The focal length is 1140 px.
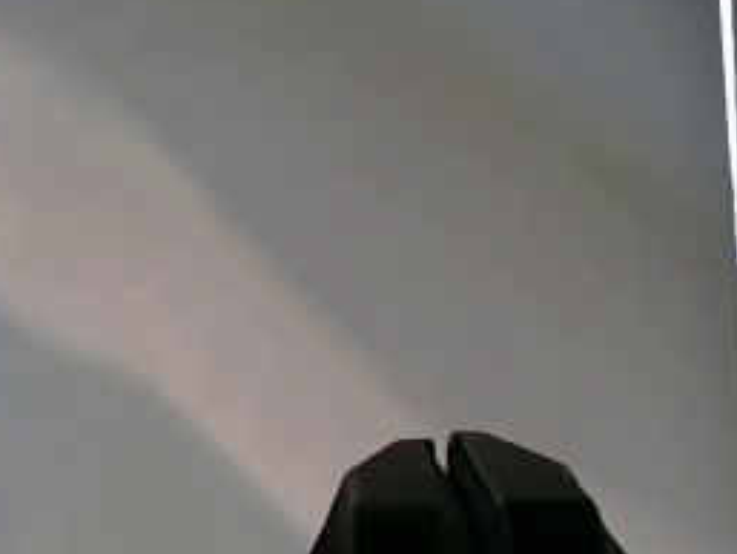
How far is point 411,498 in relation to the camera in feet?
0.26

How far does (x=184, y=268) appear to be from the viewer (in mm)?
937

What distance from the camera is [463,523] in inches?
3.12

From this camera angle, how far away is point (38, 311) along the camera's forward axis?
84.9 centimetres

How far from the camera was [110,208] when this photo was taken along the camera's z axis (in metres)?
0.91
